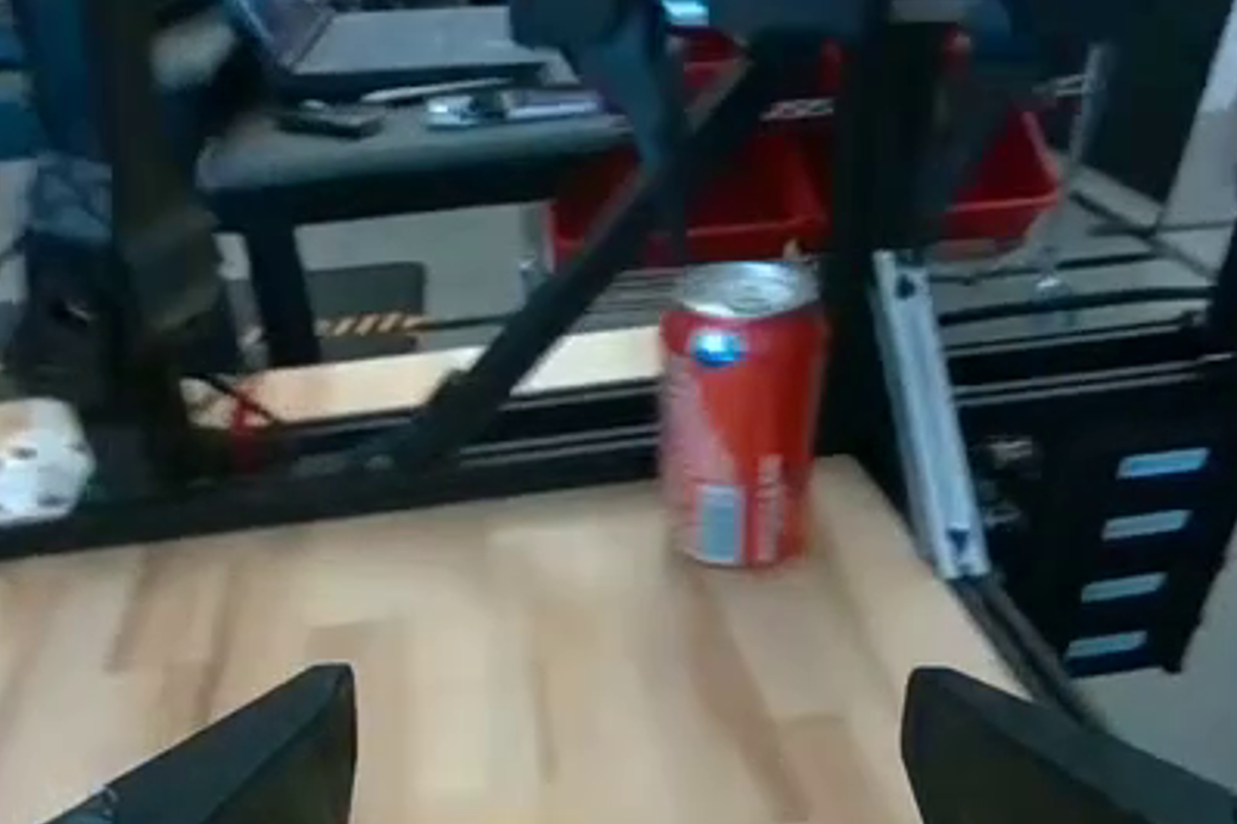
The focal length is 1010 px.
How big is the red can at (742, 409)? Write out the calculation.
Actual size ≈ 12.6 cm
Edges: (742, 262), (742, 564)
Size in the image = 564 - 262 = 302 px
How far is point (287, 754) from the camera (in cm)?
8.3
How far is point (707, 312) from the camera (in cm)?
38.6
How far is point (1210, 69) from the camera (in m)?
2.90
